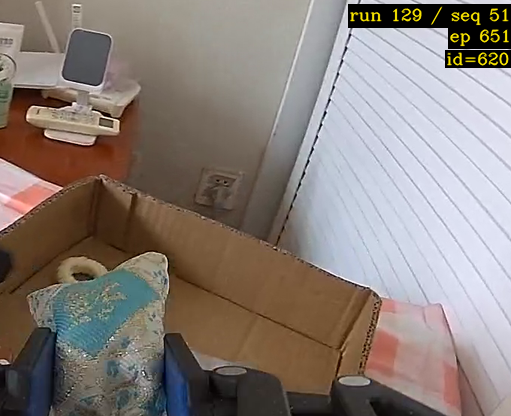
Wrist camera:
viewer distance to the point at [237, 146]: 113.4 cm
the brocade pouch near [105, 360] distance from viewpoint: 11.9 cm
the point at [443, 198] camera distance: 62.1 cm
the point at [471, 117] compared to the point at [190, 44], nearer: The point at [471, 117]
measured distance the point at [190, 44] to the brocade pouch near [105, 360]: 95.8 cm
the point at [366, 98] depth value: 87.4 cm
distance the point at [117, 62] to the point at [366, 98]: 44.5 cm
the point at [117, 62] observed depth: 96.9 cm
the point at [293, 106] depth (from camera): 108.5 cm
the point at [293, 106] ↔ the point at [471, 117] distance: 53.7 cm
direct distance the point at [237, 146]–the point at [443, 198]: 58.3 cm
